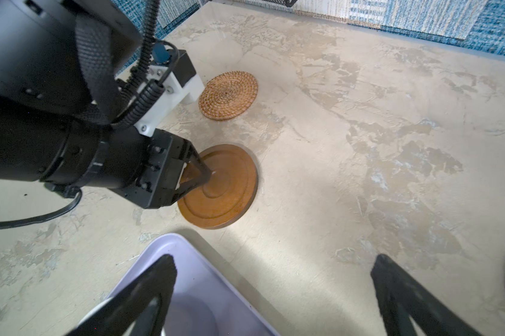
- fingers to the rattan coaster at (228, 96) forward along the gripper's pointing direction: 29.4 cm.
- gripper lateral delta to the rattan coaster at (228, 96): Left: 7.5 cm.
